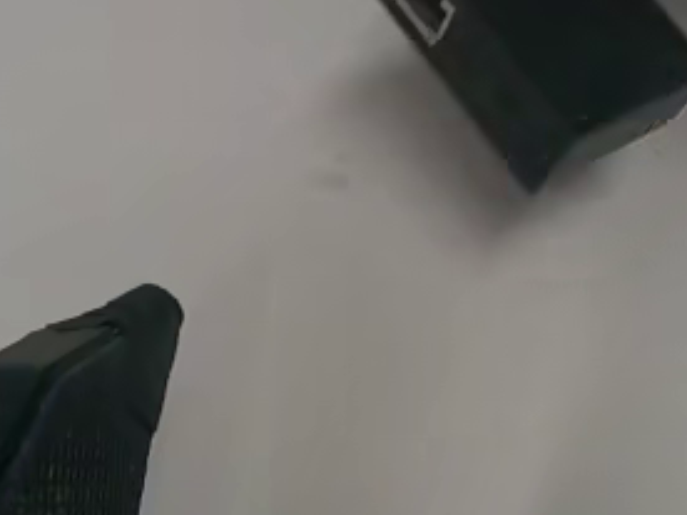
the surface at x=678, y=100 range from camera (inches) ... 8
sensor-to-surface at x=665, y=90 distance (inches) ... 7
the surface at x=518, y=401 distance from the surface at x=596, y=108 (inches) ... 2
true distance the surface at x=516, y=68 to the surface at x=441, y=366 (inches) ... 2
estimated depth of the surface at x=548, y=138 (inches) ... 7
viewer distance to the surface at x=596, y=108 (inches) ... 7
